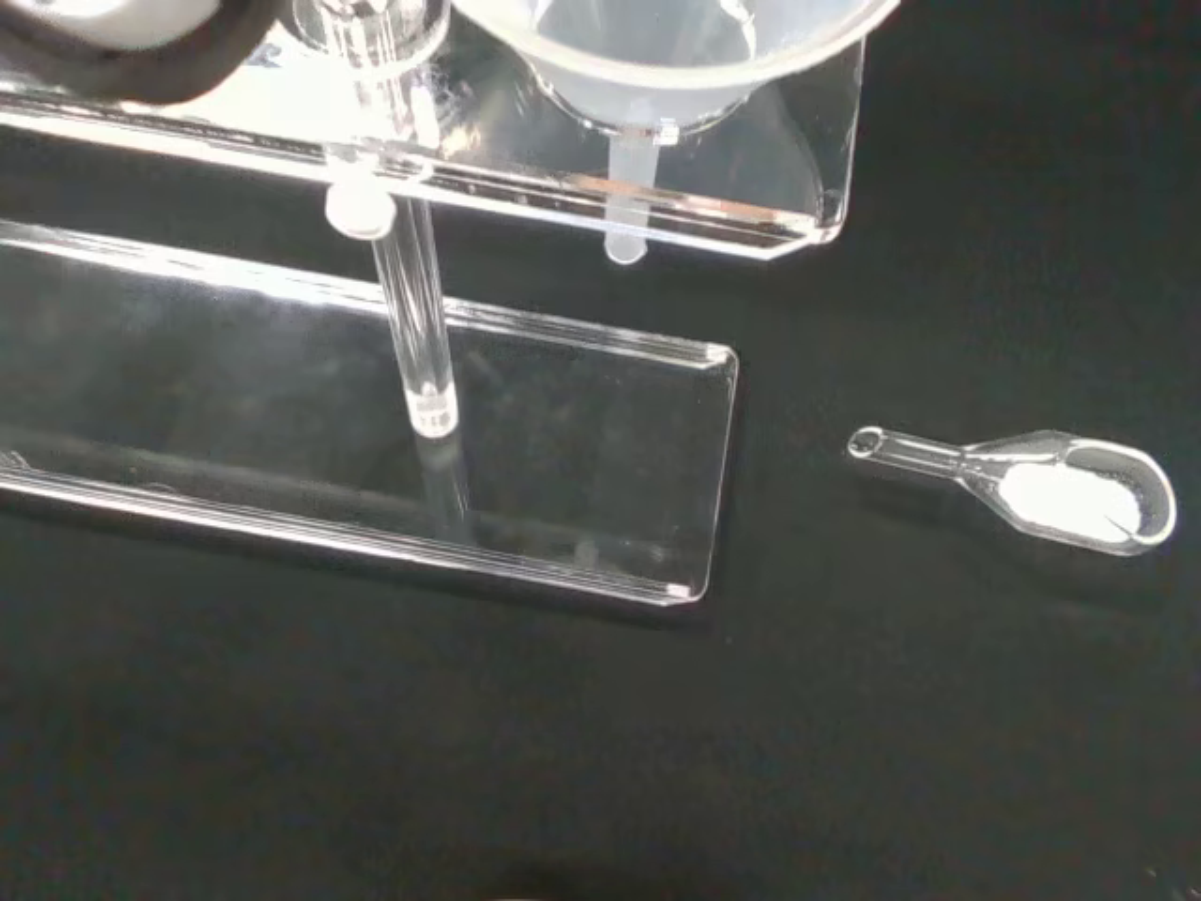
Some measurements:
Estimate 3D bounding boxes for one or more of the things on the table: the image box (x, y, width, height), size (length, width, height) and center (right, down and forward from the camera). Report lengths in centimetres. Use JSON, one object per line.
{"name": "clear glass scoop", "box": [848, 426, 329, 130], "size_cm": [10.5, 3.2, 1.8], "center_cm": [13.8, 1.0, 38.6]}

